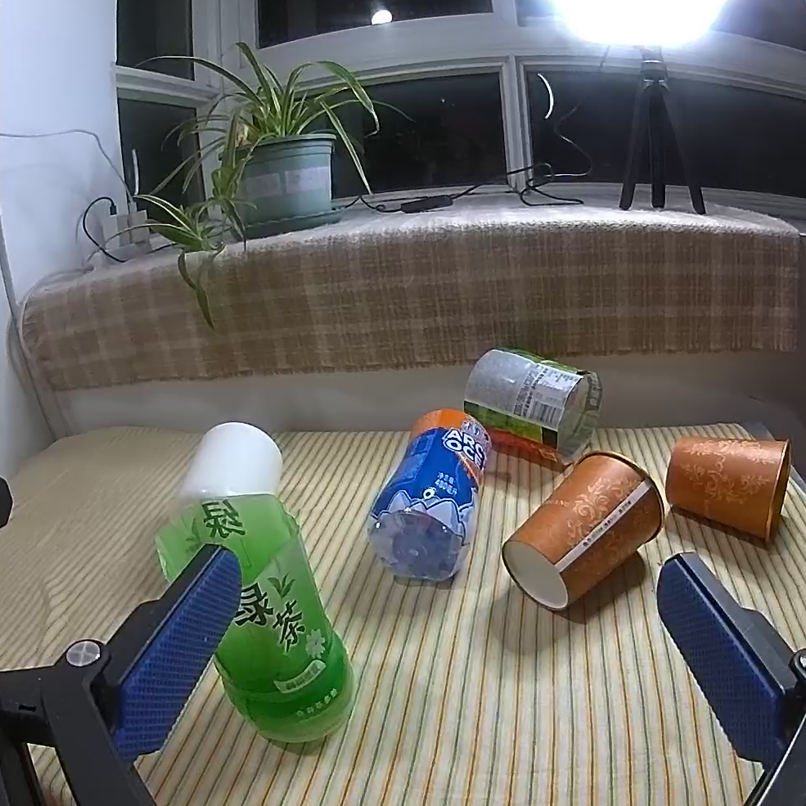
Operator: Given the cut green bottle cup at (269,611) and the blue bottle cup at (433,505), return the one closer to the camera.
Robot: The cut green bottle cup
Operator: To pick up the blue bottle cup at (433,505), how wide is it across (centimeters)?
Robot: ~5.8 centimeters
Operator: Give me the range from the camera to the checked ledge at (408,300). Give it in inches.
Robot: ~18.4 inches
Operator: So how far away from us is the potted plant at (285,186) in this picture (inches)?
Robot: ~21.6 inches
